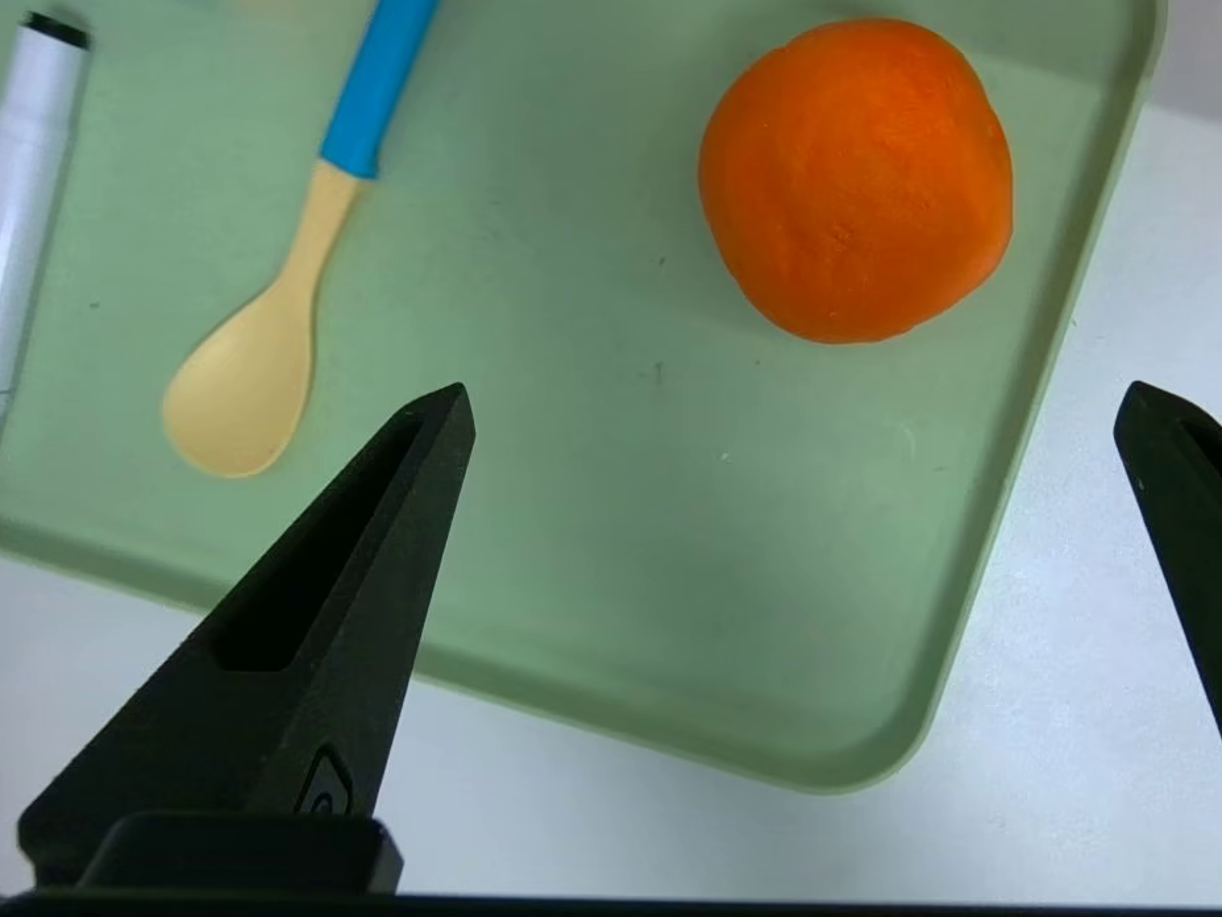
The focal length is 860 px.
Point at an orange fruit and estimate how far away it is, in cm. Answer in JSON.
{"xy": [853, 150], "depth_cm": 17.9}
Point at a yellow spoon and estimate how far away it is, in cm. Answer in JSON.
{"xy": [233, 401], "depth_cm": 26.6}
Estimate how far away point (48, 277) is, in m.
0.27
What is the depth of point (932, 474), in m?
0.26
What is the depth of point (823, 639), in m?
0.27
